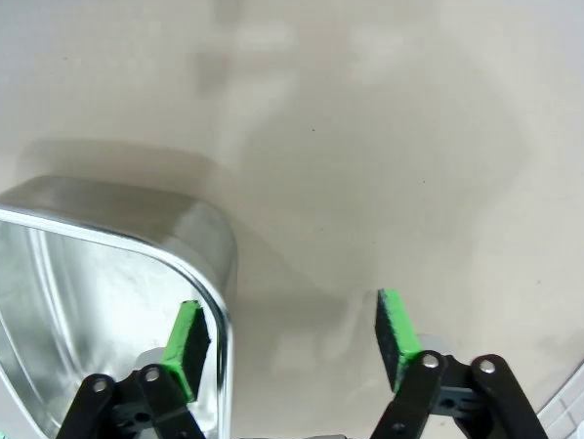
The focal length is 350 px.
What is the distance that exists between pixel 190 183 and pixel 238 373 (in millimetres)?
112

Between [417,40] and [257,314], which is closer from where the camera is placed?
[417,40]

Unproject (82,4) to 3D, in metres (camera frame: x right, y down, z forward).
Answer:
(-0.084, -0.086, 0.106)

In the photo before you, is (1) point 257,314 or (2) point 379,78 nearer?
(2) point 379,78

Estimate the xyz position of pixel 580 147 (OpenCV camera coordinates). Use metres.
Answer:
(0.127, -0.033, 0.118)

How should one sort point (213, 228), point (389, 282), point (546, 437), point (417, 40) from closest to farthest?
point (546, 437), point (417, 40), point (213, 228), point (389, 282)

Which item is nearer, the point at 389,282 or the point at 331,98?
the point at 331,98

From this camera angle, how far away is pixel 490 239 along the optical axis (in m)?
0.14

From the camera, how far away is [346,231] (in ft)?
0.47

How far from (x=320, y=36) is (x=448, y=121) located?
5.6 centimetres

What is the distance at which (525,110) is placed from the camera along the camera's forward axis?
115mm

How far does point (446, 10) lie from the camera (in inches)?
4.03

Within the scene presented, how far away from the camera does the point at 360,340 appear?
0.553ft

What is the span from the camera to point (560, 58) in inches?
4.06

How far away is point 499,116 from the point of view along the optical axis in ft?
0.39

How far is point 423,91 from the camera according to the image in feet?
0.38

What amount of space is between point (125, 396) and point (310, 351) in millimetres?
106

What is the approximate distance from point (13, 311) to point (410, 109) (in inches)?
8.11

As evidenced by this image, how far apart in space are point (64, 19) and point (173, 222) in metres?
0.10

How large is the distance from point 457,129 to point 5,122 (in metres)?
0.20

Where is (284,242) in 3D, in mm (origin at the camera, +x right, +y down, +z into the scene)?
(-3, 10, 147)

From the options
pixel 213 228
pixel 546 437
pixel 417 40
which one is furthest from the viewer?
pixel 213 228

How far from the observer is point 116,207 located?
116mm
